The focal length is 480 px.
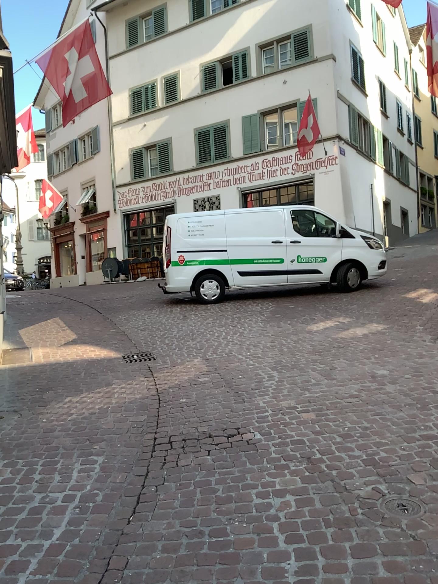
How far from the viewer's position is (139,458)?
3.01 metres

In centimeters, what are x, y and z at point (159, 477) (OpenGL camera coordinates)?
(-34, -107, -276)

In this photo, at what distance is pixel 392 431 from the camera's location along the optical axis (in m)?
3.08

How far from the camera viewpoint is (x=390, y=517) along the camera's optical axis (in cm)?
217

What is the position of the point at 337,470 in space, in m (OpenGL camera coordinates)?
(0.64, -0.98, -2.65)

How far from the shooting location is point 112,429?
137 inches

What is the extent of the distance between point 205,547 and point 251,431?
1.24 meters

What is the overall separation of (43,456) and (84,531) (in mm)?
937

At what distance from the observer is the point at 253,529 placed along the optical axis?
2188 mm

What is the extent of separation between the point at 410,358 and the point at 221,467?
2.61 metres

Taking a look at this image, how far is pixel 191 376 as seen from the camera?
4691mm

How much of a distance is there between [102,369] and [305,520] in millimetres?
3188

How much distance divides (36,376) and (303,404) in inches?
103

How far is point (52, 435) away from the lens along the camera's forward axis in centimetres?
339

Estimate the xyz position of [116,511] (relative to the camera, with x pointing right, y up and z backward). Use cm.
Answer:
(-52, -112, -244)

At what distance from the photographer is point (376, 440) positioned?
2965mm

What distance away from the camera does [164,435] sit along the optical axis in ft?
10.9
